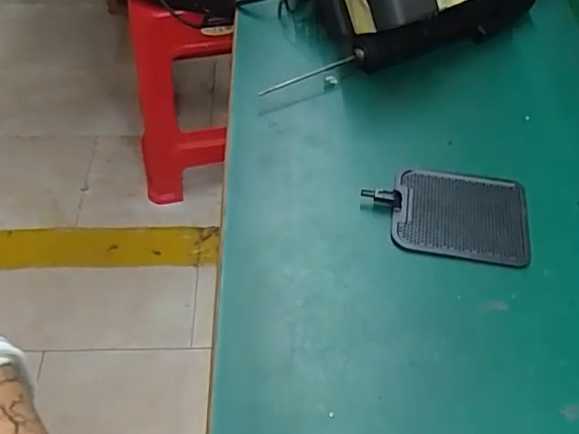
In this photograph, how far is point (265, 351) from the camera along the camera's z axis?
36.3cm

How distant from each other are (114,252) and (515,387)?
3.628ft

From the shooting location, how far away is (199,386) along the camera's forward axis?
1.155m

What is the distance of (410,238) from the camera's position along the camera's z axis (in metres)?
0.411

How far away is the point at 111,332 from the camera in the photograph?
1.184 meters

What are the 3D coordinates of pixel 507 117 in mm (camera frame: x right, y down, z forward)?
(188, -86, 490)

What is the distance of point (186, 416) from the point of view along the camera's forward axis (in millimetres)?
1146

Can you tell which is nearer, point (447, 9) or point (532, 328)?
point (532, 328)

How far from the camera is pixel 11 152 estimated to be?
1.560 metres

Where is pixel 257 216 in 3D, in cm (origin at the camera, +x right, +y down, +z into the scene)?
(-2.4, 0.0, 42.5)

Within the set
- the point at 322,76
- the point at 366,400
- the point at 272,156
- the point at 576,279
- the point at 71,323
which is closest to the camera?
the point at 366,400

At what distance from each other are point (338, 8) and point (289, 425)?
1.218 ft

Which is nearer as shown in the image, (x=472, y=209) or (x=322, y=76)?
(x=472, y=209)

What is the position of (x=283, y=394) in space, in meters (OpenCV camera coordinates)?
(-0.003, 0.109, 0.349)

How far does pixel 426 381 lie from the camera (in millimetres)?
352

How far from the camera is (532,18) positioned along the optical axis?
0.581 meters

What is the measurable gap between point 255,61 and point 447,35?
7.09 inches

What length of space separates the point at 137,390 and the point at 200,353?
5.81 inches

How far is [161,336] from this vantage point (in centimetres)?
117.6

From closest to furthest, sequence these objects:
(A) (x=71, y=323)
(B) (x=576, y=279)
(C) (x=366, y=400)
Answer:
(C) (x=366, y=400) < (B) (x=576, y=279) < (A) (x=71, y=323)

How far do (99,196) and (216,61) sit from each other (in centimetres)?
49.3

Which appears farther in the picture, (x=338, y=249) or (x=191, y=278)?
(x=191, y=278)

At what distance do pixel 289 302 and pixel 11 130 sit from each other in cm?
147.0
